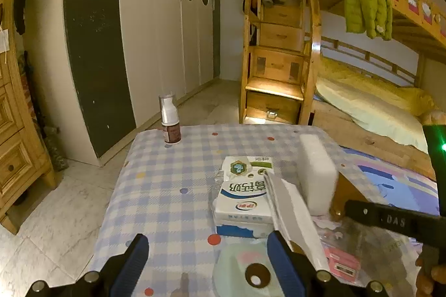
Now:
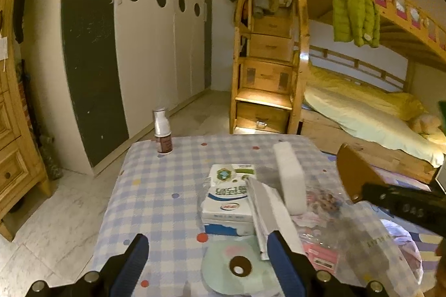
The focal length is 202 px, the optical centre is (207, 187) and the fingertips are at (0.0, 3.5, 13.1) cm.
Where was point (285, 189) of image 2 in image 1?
[311, 186]
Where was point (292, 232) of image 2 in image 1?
[313, 235]
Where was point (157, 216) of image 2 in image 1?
[163, 215]
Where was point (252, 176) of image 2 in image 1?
[269, 170]
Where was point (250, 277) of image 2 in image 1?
[269, 289]
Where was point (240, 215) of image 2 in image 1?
[258, 215]
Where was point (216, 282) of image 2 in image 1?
[229, 293]
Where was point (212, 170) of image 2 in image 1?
[225, 163]
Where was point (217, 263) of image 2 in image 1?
[231, 270]
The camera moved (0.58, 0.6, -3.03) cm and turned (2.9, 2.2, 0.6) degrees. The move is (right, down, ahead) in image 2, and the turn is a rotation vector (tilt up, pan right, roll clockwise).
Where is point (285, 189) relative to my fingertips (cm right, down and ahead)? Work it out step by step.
Same point in image 1: (311, 186)
Lens distortion: too large to triangulate
Depth by eye: about 24.4 cm
Right of the camera: about 10.0 cm
Down from the camera: about 0.3 cm
From the fingertips = (right, down, depth) - fingertips = (10.0, 0.3, 24.4) - (0.0, 3.5, 13.1) = (10.0, -3.2, 11.3) cm
Between the fingers? no
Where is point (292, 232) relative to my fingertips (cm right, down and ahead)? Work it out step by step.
Same point in image 1: (313, 235)
Lens distortion: too large to triangulate
Depth by eye: about 22.7 cm
Right of the camera: about 10.5 cm
Down from the camera: about 5.6 cm
From the fingertips = (right, down, depth) - fingertips = (10.5, 5.6, 22.7) - (0.0, 3.5, 13.1) = (10.5, 2.1, 9.6) cm
Between the fingers? no
